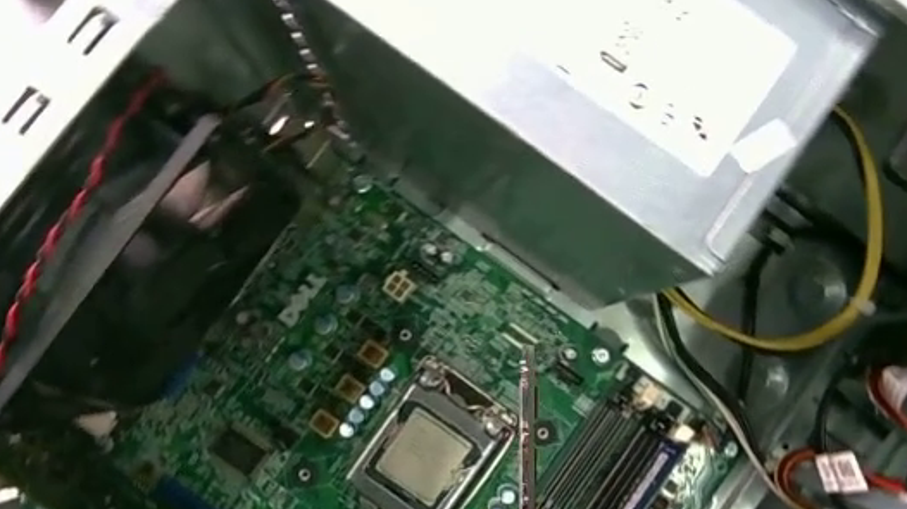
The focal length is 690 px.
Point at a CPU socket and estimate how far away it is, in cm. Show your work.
Position in the image: (447, 432)
Endpoints: (387, 418), (474, 483)
Apparent size = √((474 − 387)² + (483 − 418)²) = 109 px
Physical size ≈ 4.7 cm
Depth = focal length × physical size / apparent size = 690 × 4.7 / 109 = 29.8 cm
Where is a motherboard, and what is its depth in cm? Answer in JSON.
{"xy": [312, 492], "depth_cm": 30.1}
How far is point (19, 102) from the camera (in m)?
0.15
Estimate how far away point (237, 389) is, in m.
0.30
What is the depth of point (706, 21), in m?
0.17
